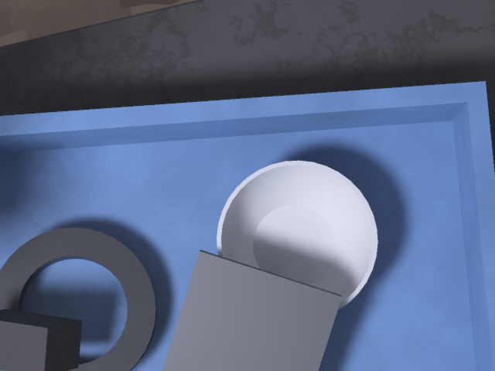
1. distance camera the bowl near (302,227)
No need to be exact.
approximately 1.2 metres
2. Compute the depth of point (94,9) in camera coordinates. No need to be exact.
approximately 2.1 metres
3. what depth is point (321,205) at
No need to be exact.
approximately 1.2 metres
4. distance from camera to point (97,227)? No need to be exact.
approximately 1.2 metres
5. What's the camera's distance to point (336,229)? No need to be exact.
approximately 1.2 metres
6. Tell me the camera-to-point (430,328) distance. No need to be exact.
approximately 1.2 metres
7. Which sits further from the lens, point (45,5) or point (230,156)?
point (45,5)
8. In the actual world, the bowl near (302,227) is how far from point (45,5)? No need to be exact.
approximately 1.0 metres
